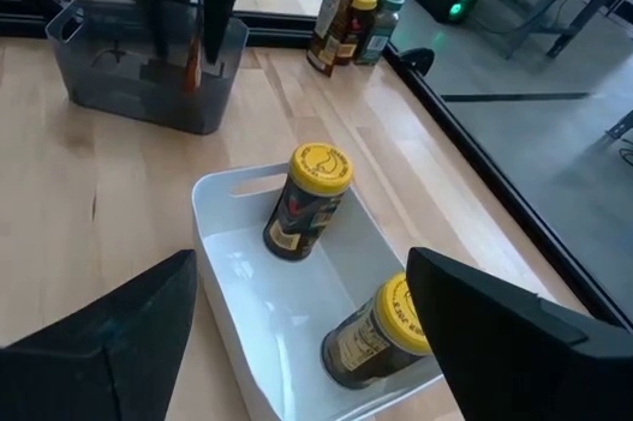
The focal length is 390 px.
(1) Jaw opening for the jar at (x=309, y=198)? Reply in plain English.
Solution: It's about 4.7 cm across.
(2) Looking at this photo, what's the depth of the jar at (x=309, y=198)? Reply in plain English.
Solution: Somewhere near 30.4 cm.
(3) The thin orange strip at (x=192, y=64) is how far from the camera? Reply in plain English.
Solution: The depth is 40.7 cm.
